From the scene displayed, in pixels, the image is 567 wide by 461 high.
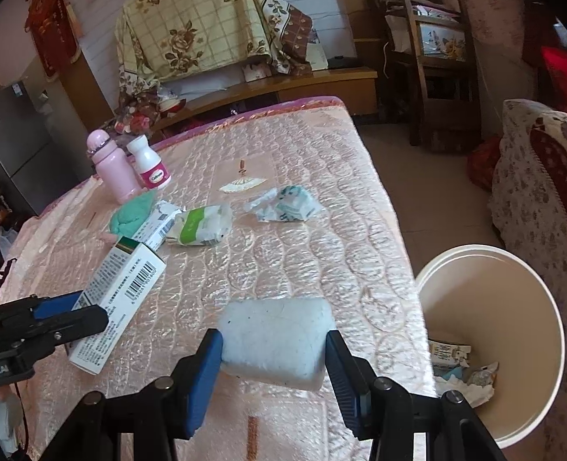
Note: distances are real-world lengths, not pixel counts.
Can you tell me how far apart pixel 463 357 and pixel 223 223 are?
0.490 m

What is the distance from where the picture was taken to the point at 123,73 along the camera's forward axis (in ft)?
3.723

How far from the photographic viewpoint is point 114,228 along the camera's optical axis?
301 millimetres

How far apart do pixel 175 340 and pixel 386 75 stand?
1731mm

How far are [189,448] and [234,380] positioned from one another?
0.067m

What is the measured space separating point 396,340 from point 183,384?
149 mm

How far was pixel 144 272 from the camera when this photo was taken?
153mm

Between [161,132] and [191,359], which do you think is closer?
[191,359]

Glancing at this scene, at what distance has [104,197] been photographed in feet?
1.789

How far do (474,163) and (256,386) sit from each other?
1241 mm

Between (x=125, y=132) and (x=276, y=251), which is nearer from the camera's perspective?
(x=276, y=251)

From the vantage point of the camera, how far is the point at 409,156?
1159 mm

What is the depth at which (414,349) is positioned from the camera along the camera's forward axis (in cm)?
14.8

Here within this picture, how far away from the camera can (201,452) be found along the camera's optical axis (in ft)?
0.394

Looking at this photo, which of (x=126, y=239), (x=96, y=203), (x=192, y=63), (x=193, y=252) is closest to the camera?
(x=126, y=239)

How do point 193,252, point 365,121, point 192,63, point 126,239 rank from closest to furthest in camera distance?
1. point 126,239
2. point 193,252
3. point 192,63
4. point 365,121

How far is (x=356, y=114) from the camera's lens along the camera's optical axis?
4.278 feet

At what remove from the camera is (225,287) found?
229 mm

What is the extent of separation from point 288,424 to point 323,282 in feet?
0.386

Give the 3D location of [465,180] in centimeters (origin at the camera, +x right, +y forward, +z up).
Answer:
(84.0, 94.0, 26.4)

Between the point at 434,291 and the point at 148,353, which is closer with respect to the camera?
the point at 148,353

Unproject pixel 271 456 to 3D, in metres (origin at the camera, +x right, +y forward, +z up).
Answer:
(-0.006, 0.114, -0.143)

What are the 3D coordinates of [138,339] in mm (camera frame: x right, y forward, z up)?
(-145, 205, -105)
